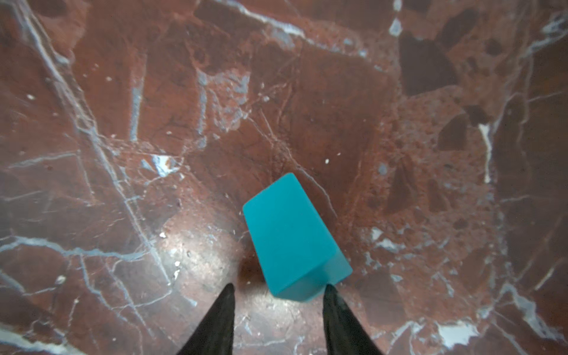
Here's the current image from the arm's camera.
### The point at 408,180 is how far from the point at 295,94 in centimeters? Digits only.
6.7

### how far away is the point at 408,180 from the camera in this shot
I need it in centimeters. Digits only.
9.7

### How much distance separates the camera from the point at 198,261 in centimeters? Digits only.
10.2

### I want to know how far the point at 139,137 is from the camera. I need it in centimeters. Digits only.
9.4

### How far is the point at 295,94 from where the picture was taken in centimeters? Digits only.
9.2

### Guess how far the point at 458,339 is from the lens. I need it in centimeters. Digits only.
10.8

